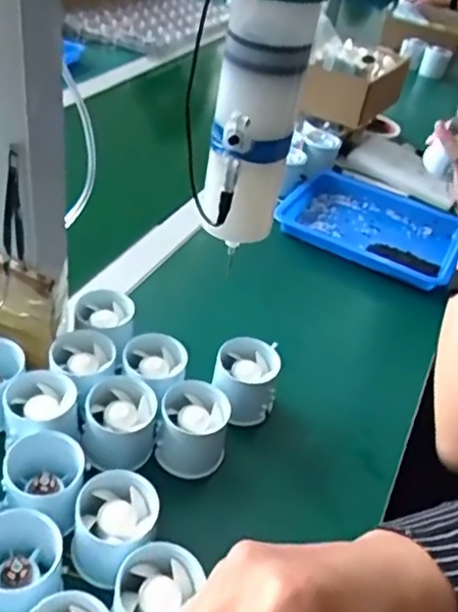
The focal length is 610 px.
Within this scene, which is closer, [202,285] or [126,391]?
[126,391]

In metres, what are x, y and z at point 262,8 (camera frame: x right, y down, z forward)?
(0.020, -0.174, 0.351)

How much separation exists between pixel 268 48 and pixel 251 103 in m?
0.034

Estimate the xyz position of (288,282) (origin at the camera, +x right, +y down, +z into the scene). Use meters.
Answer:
(0.069, -0.028, 0.722)

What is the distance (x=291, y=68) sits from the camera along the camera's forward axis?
0.376m

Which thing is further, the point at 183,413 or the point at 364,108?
the point at 364,108

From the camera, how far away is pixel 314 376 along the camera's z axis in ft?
2.439

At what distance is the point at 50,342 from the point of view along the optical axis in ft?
1.608

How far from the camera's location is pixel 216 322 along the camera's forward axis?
0.750 m

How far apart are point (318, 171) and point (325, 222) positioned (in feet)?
0.425

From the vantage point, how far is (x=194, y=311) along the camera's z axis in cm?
74.6

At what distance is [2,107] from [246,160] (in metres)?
0.167

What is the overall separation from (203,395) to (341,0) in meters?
2.366

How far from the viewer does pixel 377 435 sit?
0.747 metres

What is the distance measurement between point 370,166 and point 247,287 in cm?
34.3

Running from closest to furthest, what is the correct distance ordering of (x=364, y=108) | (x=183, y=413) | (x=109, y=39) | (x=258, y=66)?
(x=258, y=66) < (x=183, y=413) < (x=364, y=108) < (x=109, y=39)

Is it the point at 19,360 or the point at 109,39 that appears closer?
the point at 19,360

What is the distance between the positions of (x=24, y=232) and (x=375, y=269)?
0.430 m

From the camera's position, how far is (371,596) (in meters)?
0.243

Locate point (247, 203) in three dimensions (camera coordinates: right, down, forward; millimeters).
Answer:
(13, -71, 425)

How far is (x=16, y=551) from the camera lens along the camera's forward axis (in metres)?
0.394

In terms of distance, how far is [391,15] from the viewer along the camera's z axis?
1.713 meters

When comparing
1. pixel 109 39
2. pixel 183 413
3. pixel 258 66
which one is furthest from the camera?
pixel 109 39
